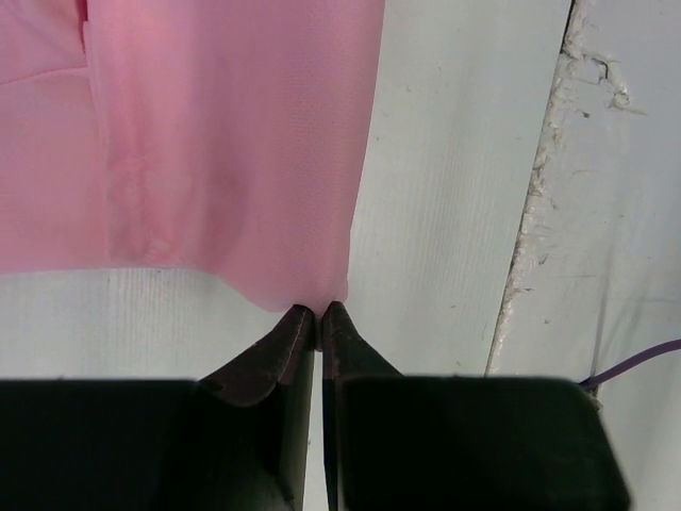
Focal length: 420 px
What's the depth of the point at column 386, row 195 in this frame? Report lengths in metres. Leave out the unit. 0.268
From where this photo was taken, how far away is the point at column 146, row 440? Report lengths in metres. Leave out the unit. 0.036
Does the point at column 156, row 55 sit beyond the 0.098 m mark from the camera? yes
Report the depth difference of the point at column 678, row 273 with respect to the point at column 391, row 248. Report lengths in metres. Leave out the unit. 0.086
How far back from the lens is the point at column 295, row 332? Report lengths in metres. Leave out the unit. 0.114
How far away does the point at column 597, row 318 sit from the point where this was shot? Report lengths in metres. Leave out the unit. 0.348
